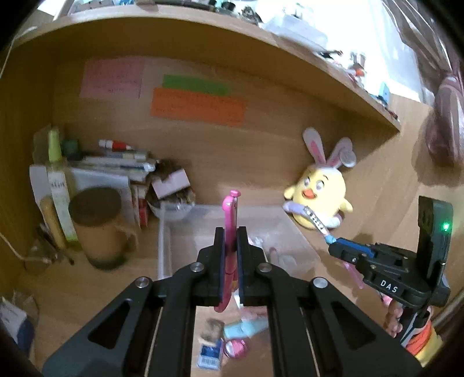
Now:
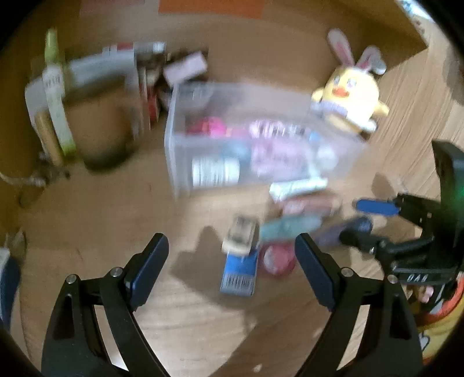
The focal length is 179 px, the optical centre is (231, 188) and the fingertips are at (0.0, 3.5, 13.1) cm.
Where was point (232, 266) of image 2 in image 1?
[204, 352]
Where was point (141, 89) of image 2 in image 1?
[134, 203]
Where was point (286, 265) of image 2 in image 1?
[241, 351]
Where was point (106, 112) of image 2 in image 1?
[108, 233]
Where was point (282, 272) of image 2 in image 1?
[239, 355]
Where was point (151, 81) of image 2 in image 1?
[142, 194]
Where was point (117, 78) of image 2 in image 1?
[114, 196]
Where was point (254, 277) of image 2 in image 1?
[219, 359]
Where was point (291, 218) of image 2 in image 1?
[247, 322]
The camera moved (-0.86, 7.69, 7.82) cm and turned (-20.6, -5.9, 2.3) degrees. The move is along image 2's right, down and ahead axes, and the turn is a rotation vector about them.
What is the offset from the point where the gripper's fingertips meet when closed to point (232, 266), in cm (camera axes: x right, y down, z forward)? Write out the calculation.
Same point in image 1: (204, 352)
Lens distortion: too large to triangulate
Estimated depth ≈ 14.0 cm
Right of the camera ≈ 0.1 cm
Down from the camera ≈ 6.6 cm
Offset = (right, down, depth) − fingertips = (0.1, 6.6, 14.0) − (0.0, 3.5, 13.1) = (0.1, 3.1, 0.9) cm
Between the fingers? no
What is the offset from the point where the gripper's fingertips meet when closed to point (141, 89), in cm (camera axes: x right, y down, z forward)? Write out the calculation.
Same point in image 1: (134, 203)
Lens distortion: too large to triangulate
Estimated depth ≈ 21.9 cm
Right of the camera ≈ -13.8 cm
Down from the camera ≈ -15.2 cm
Offset = (right, down, depth) − fingertips = (-13.8, -15.2, 21.9) − (0.0, 3.5, 13.1) = (-13.8, -18.7, 8.8) cm
Between the fingers? no
